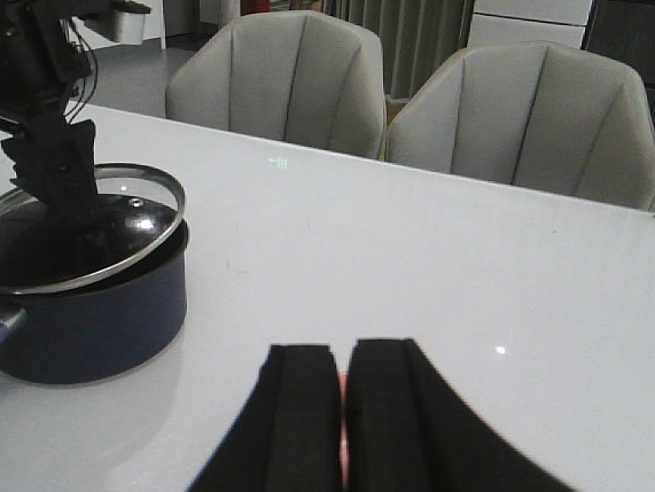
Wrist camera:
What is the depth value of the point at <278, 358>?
The distance between the lens and the point at <278, 358> is 10 centimeters.
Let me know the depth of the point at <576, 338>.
Looking through the camera, the point at <576, 338> is about 51 centimeters away.
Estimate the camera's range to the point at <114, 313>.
The point at <114, 313> lies at roughly 40 centimeters from the camera.
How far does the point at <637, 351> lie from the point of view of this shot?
The camera sees the point at <637, 351> at a depth of 50 centimeters.
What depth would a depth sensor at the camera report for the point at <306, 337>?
By my estimate, the point at <306, 337> is 49 centimeters from the camera.
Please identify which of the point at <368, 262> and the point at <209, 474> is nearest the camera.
Of the point at <368, 262> and the point at <209, 474>, the lower depth value goes to the point at <209, 474>.
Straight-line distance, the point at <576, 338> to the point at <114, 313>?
From the point at <576, 338> to the point at <114, 313> it is 39 centimeters.
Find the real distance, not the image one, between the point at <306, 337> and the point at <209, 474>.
The 3D distance between the point at <306, 337> and the point at <209, 474> comes to 42 centimeters.
